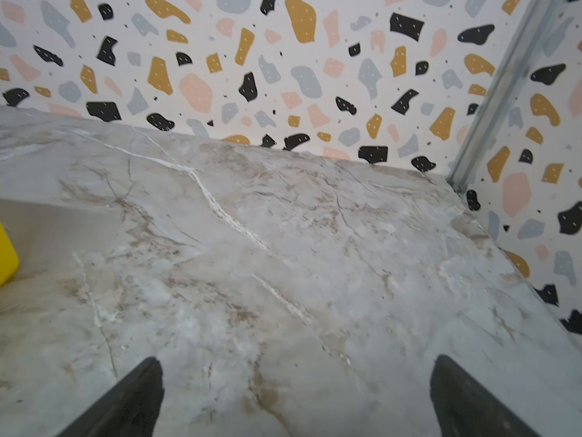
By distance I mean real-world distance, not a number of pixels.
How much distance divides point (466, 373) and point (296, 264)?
200 millimetres

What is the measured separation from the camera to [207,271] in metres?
0.253

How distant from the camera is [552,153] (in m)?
0.359

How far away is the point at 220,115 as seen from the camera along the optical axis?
49.4cm

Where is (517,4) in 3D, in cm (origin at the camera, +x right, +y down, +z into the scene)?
(33.0, -29.2, 38.7)

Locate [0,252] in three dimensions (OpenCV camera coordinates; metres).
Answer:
(-0.214, 0.023, 0.210)

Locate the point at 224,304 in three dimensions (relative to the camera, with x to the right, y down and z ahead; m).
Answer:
(-0.054, 0.066, 0.229)

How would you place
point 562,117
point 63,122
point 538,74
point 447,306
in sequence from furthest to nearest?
point 63,122 > point 538,74 > point 562,117 > point 447,306

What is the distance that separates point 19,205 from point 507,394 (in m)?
0.464

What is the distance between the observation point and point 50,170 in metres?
0.342

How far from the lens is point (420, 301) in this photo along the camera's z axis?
0.851ft

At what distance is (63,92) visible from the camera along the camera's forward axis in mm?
485

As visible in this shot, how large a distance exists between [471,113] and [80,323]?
0.588 metres

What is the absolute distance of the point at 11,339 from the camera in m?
0.189

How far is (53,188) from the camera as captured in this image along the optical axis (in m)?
0.316

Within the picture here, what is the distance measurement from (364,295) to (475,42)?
41.9 cm

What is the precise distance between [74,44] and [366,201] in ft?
1.690

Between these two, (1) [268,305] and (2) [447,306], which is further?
(2) [447,306]

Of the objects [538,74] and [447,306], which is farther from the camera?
[538,74]

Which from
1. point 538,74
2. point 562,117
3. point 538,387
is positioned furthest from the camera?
point 538,74

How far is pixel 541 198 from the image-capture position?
0.368 meters

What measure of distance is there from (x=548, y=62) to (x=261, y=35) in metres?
0.418

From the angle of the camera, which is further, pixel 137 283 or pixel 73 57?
pixel 73 57
